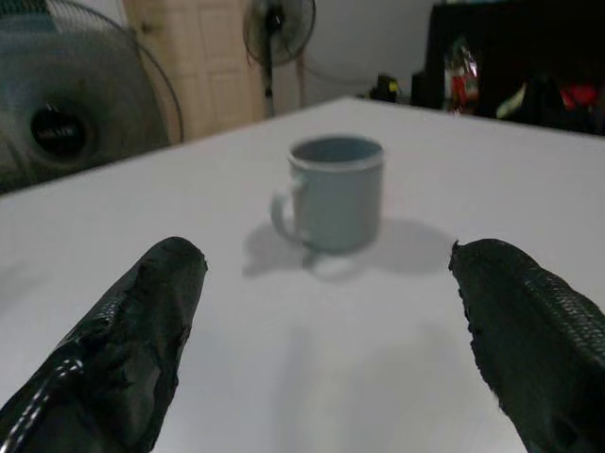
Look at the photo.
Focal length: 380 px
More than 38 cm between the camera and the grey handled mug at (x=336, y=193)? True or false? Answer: False
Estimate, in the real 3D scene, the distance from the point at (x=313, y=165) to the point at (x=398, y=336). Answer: 13.6 cm
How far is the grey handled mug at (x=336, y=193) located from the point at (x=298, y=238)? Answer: ~5.5 cm
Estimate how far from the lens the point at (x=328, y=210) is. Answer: Its depth is about 30.9 cm.
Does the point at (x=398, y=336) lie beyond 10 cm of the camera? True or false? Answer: True
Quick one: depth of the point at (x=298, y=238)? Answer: 33.2 cm or so.
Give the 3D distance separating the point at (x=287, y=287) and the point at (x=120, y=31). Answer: The distance is about 73.1 cm.
